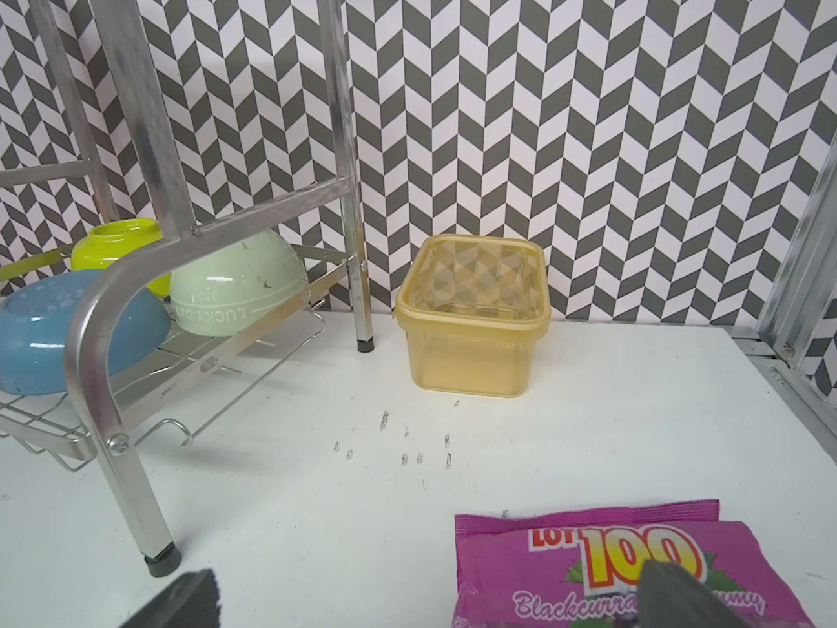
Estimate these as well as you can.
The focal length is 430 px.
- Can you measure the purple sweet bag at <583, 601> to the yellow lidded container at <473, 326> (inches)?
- 6.7 in
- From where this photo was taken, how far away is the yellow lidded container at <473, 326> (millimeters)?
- 303 mm
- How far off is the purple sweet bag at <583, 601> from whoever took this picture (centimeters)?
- 16.7 cm
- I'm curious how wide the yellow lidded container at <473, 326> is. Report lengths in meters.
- 0.108 m
